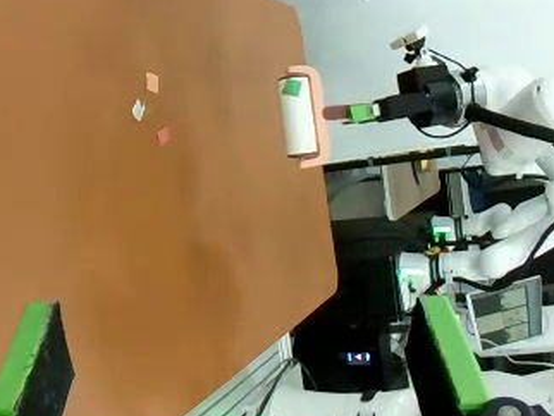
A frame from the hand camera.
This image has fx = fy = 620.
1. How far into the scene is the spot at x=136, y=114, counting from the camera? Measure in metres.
0.690 metres
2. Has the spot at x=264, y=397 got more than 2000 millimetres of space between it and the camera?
no
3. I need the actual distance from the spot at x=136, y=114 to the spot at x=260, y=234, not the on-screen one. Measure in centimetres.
33.6 centimetres
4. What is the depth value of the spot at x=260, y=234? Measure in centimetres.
96.0 centimetres
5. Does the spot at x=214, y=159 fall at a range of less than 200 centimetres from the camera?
yes
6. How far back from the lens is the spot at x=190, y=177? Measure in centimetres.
78.9 centimetres
